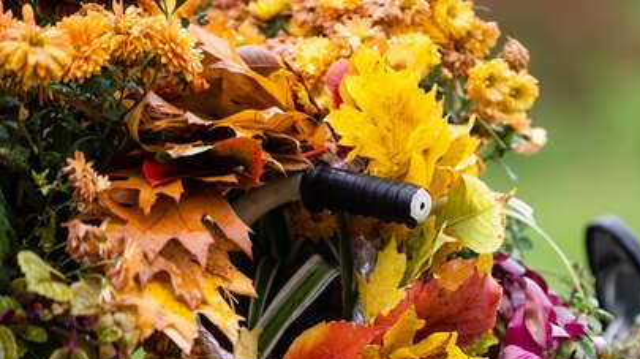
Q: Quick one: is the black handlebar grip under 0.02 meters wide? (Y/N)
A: N
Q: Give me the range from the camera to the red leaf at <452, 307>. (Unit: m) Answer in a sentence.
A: It's about 1.76 meters away.
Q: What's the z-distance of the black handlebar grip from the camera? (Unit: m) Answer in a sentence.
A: I'd estimate 1.73 meters.
